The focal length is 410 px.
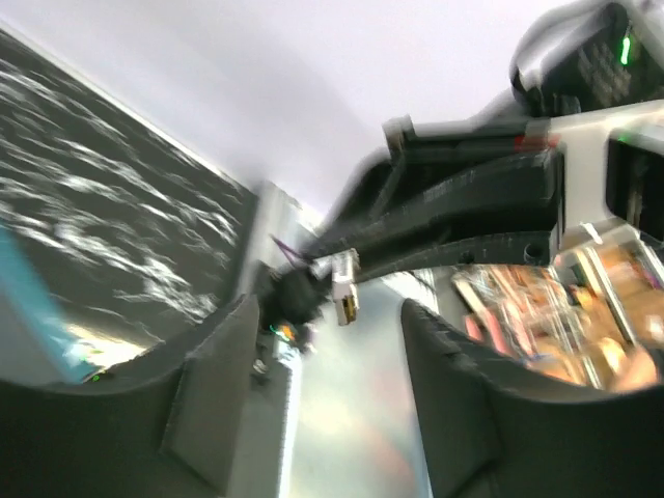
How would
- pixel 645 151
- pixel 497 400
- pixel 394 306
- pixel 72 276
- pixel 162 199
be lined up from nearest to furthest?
pixel 497 400
pixel 645 151
pixel 72 276
pixel 162 199
pixel 394 306

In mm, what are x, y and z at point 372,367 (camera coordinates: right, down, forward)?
(78, 229, 803)

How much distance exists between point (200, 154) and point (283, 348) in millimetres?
386

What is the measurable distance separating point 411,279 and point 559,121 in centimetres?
91.9

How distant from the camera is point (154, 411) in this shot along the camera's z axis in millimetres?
80

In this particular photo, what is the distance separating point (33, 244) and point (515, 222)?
1.696 ft

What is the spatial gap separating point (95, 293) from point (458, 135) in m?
0.466

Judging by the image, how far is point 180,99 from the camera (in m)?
0.711

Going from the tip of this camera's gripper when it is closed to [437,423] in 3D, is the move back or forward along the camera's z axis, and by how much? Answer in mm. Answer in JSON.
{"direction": "back", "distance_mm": 36}

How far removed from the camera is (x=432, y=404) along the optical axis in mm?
118

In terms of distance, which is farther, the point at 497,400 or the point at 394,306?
the point at 394,306

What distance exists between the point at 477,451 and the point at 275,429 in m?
0.548

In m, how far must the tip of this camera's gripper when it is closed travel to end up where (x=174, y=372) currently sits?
0.068

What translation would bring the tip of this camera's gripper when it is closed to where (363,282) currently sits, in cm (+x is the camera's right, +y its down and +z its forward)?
(1.7, -0.4, 6.0)

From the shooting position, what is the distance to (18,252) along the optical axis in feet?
1.484

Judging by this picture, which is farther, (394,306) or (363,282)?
(394,306)

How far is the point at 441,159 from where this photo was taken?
214 mm

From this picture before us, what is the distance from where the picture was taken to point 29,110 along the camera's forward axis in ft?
1.780

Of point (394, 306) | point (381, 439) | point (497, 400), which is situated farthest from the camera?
point (394, 306)

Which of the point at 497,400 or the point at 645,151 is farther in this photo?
the point at 645,151

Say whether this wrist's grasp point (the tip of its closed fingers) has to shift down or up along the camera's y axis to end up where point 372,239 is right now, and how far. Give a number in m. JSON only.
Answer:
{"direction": "up", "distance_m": 0.026}

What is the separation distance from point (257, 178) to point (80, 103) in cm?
33.4

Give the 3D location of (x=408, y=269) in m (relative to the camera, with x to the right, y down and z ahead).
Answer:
(0.039, 0.009, 0.211)

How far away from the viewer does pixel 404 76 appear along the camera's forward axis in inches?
26.53

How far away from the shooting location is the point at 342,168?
81.8 centimetres

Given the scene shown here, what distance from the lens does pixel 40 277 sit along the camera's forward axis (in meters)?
0.458

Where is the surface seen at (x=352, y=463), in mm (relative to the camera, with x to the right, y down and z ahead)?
(30, 340, 650)
